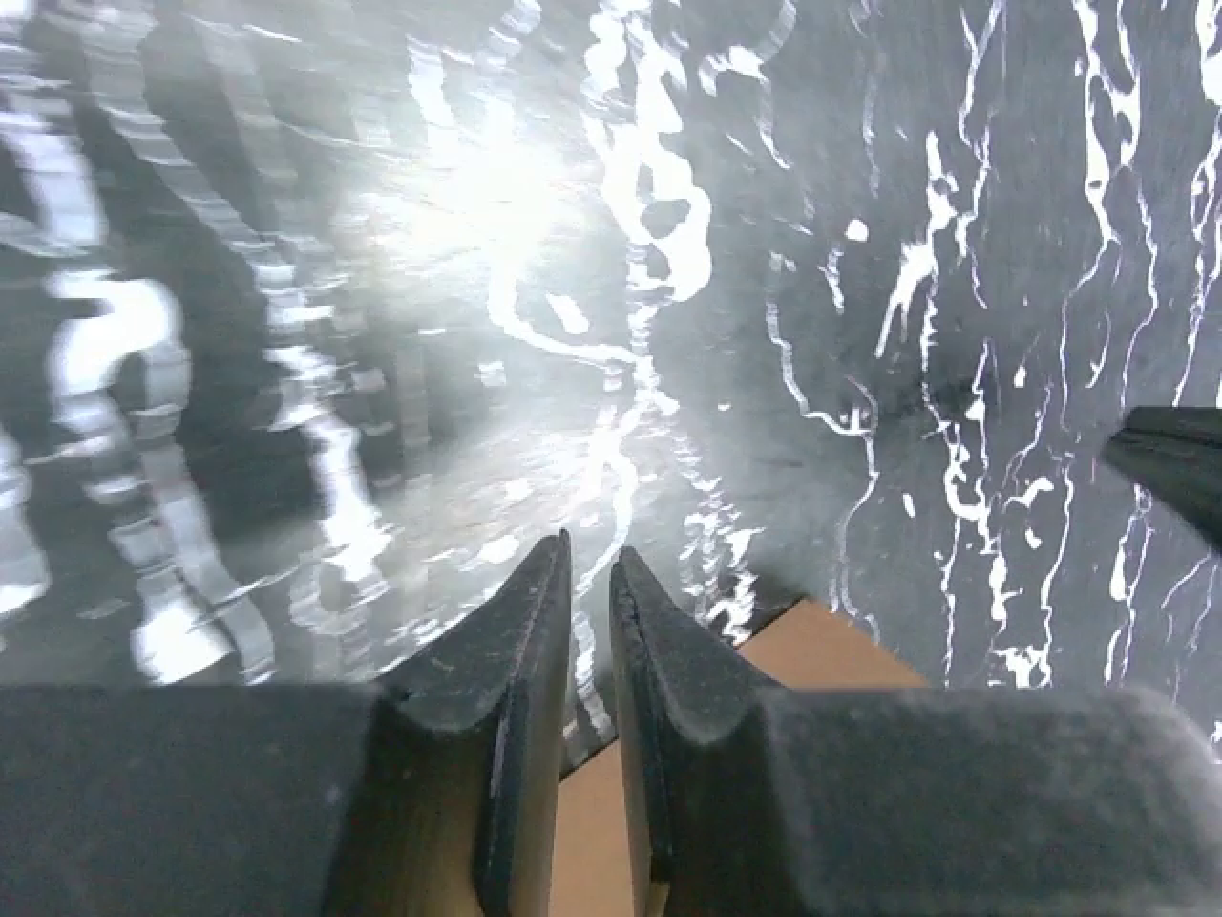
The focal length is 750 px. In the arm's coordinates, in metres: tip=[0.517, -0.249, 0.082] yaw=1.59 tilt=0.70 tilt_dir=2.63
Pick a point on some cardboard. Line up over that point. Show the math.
Cardboard: at (808, 648)
Going straight down, the gripper lands at: (509, 481)
Gap right in the image ≈ 0.089 m
Gap up in the image ≈ -0.060 m
Image right, in the arm's axes = (cos(yaw), sin(yaw)) = (cos(1.59), sin(1.59)) = (-0.019, 1.000)
Image up, in the arm's axes = (-sin(yaw), cos(yaw)) = (-1.000, -0.019)
Move = gap right · image right + gap up · image up = 0.089 · (-0.019, 1.000) + (-0.060) · (-1.000, -0.019) = (0.058, 0.090) m
New position = tip + move = (0.517, -0.249) + (0.058, 0.090) = (0.575, -0.159) m
Distance to move = √(0.058² + 0.090²) = 0.107 m
Lined up before moving (within 0.02 m)? 0.107 ≥ 0.02, so no
